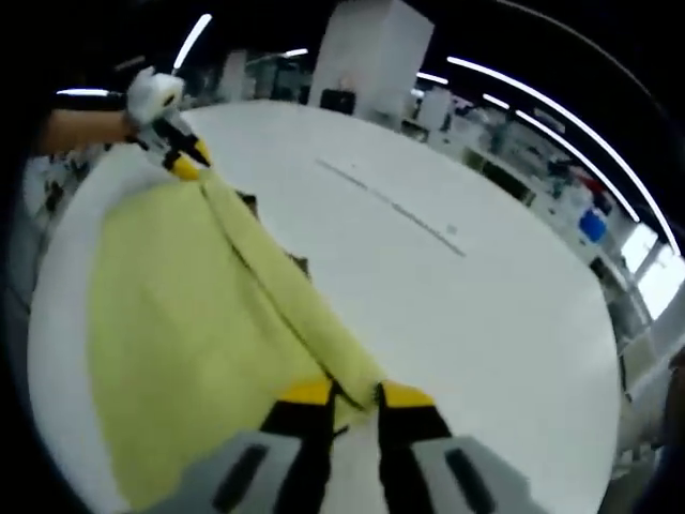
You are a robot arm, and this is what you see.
Need depth of the garment at x=171, y=320 from the camera. Give it in centimetres.
Answer: Roughly 11.5 centimetres.
Tell me how far into the scene pixel x=423, y=153 sits, measured from the camera. Give it in centimetres.
Answer: Roughly 61.2 centimetres.
Can you tell how far pixel x=476, y=328 is from the camera? Give it in centimetres.
Answer: Roughly 17.4 centimetres.
Find the depth of pixel x=402, y=265. Give it in centimetres.
Answer: Roughly 20.9 centimetres.
Is pixel x=347, y=109 more in the foreground than pixel x=487, y=364? (yes/no)
Answer: No.
Estimate how far from the lens pixel x=412, y=285 is. Give it in centimetres.
Answer: Roughly 19.3 centimetres.
Would you say pixel x=321, y=260 lies more than 8 centimetres from where the camera is? (yes/no)
Answer: Yes.
